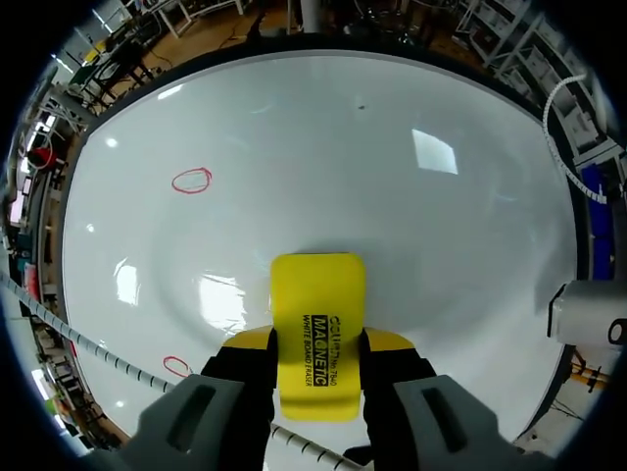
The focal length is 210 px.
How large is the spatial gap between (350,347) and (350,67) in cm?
22.8

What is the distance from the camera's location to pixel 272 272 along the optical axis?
0.099 metres

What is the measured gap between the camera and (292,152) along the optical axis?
138 millimetres

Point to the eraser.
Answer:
(315, 318)

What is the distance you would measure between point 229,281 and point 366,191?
0.111 metres

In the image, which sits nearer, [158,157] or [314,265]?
[314,265]

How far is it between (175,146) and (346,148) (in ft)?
0.506

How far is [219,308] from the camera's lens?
0.129 meters

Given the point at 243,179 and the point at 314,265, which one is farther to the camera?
the point at 243,179

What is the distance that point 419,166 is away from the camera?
0.440 ft

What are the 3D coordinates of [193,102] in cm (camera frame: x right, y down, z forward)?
(-13.0, -14.2, 14.9)

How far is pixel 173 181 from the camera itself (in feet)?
0.459

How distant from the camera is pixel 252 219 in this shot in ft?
0.440

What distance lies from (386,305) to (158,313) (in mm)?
183

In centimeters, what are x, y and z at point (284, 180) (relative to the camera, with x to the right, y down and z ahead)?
(-2.3, -4.1, 13.6)

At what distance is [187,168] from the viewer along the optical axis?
5.53 inches

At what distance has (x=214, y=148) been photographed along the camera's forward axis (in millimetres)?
141
